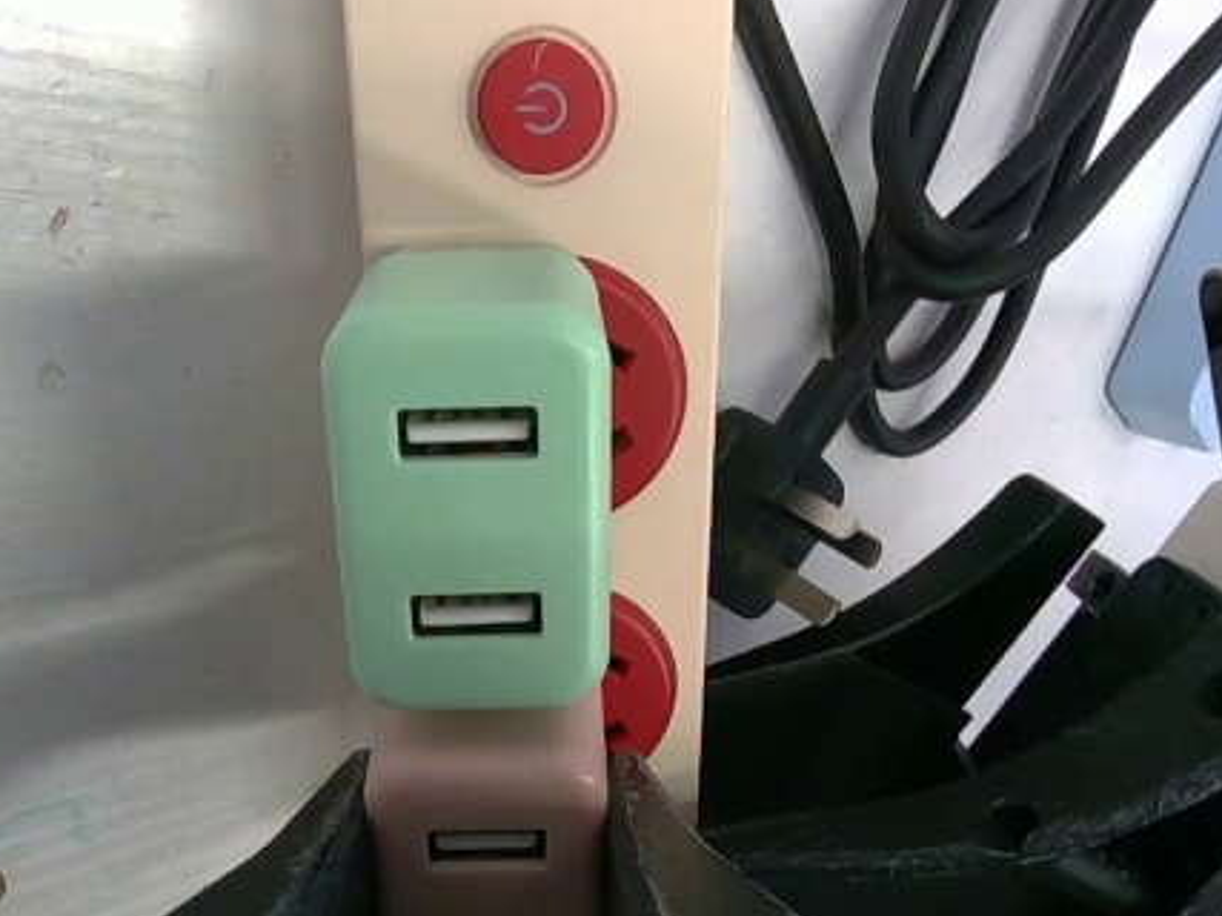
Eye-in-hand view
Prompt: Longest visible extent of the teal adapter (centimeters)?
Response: approximately 4.7 centimetres

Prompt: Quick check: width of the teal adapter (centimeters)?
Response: approximately 2.6 centimetres

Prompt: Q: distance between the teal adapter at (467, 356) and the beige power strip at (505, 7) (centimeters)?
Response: approximately 4.3 centimetres

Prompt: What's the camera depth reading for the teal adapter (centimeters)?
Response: approximately 10.0 centimetres

